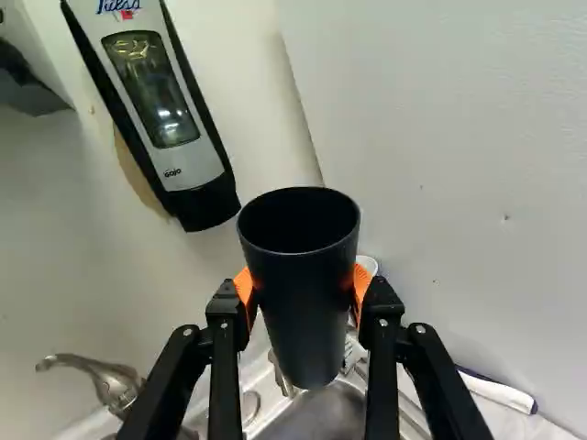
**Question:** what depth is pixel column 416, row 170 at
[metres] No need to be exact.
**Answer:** 0.26 metres.

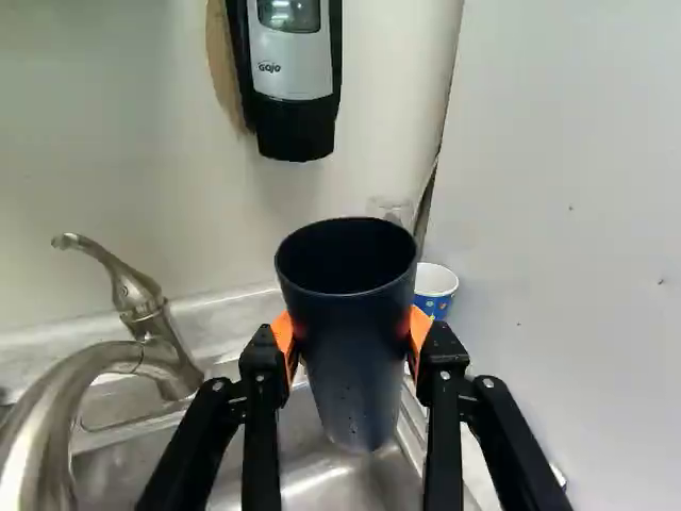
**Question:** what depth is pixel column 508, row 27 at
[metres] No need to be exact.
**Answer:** 0.25 metres.

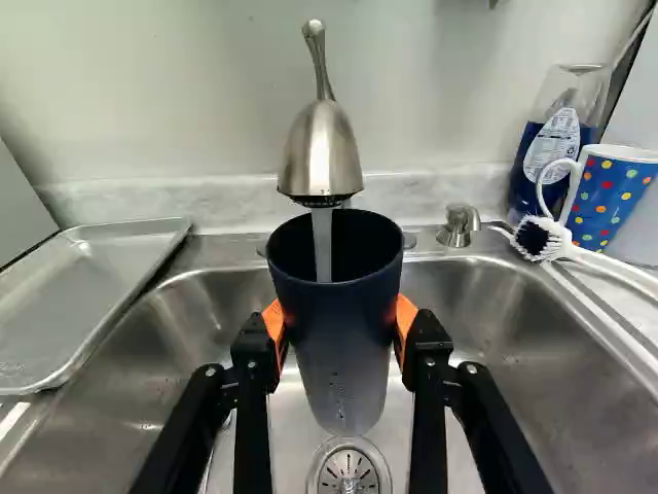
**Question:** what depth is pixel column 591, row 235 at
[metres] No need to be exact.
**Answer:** 0.34 metres.

